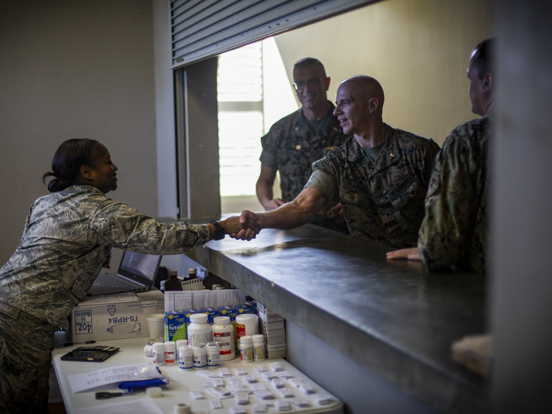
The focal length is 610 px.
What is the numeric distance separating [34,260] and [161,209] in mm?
1985

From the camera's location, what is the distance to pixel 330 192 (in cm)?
308

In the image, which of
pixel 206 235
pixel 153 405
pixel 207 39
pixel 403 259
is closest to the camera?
pixel 153 405

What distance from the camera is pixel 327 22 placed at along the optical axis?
617 cm

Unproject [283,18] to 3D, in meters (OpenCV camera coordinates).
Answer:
(0.03, -0.77, 2.49)

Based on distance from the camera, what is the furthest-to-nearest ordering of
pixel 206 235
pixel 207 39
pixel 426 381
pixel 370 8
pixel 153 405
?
pixel 370 8, pixel 207 39, pixel 206 235, pixel 153 405, pixel 426 381

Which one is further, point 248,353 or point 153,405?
point 248,353

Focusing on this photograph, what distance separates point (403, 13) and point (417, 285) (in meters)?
4.21

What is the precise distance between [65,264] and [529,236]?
81.7 inches

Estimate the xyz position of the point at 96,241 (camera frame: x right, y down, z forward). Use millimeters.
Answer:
(-754, 147, 2564)

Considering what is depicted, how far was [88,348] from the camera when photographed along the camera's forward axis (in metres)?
2.45

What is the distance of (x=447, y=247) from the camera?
5.96 feet

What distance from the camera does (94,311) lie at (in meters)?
2.57

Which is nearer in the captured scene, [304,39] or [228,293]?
[228,293]

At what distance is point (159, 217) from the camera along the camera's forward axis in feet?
14.6

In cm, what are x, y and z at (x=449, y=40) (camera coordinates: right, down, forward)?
(140, -135, 498)

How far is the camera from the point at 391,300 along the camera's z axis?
1.59 meters

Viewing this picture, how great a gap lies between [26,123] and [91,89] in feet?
1.66

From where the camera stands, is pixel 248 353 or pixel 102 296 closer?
pixel 248 353

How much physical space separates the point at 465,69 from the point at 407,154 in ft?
7.18

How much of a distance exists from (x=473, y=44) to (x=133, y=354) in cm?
366

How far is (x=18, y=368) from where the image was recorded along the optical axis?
2485 mm

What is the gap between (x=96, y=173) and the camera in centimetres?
270
